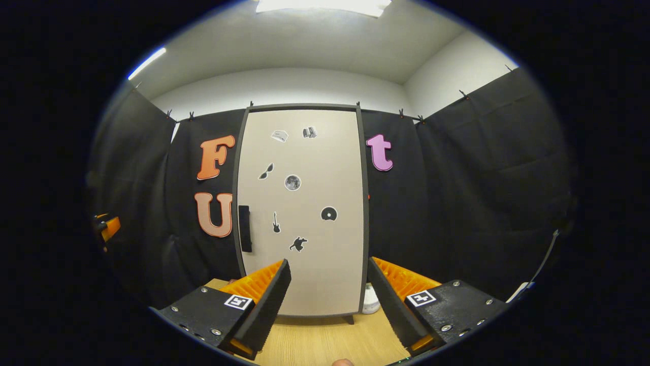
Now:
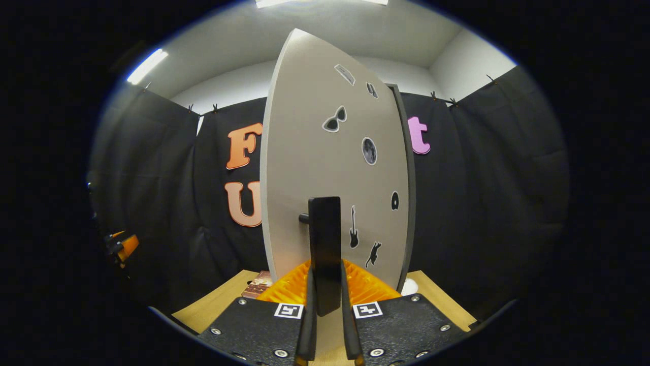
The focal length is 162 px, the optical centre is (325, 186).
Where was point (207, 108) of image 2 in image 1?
[184, 115]
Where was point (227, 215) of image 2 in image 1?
[196, 225]
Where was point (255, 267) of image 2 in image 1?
[225, 276]
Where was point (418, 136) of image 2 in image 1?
[381, 154]
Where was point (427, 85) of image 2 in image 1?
[398, 102]
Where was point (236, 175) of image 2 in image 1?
[206, 186]
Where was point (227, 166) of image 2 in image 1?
[198, 177]
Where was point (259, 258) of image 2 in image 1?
[229, 267]
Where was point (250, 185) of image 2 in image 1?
[219, 196]
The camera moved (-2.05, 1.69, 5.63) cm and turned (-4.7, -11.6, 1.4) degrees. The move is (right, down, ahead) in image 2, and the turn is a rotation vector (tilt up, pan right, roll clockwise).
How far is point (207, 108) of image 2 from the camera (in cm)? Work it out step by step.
Match in image 1: (184, 115)
Lens distortion: too large to triangulate
Depth ≈ 120.5 cm
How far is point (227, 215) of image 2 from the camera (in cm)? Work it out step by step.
Match in image 1: (196, 225)
Lens distortion: too large to triangulate
Depth ≈ 89.3 cm
